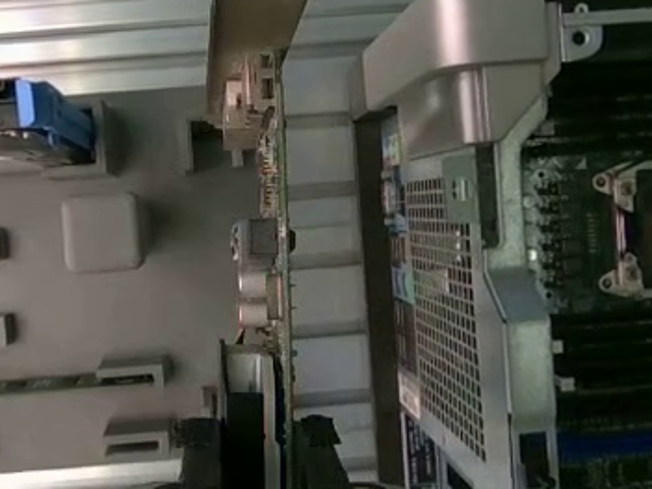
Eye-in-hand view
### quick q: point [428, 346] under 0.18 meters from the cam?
no

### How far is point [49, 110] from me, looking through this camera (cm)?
around 25.0 centimeters

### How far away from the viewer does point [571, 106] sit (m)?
around 0.417 meters

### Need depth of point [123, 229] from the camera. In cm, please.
around 26.2 centimeters

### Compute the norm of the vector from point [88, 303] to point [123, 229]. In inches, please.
around 6.0 inches

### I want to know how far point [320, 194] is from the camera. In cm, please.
around 42.0 centimeters

